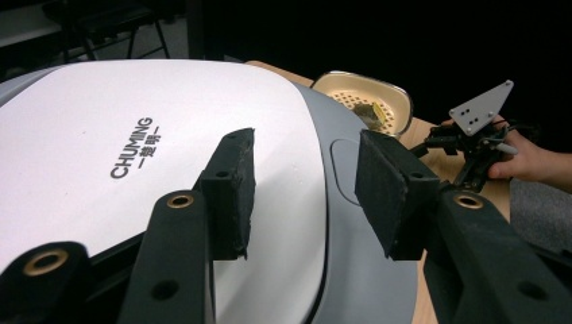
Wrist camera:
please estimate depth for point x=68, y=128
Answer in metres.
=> 0.13
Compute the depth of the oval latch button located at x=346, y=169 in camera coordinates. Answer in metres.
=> 0.13
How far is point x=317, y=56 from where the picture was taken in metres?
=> 1.16
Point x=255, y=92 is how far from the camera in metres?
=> 0.16
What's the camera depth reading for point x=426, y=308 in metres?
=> 0.34
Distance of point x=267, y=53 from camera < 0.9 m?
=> no
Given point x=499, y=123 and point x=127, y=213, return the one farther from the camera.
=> point x=499, y=123
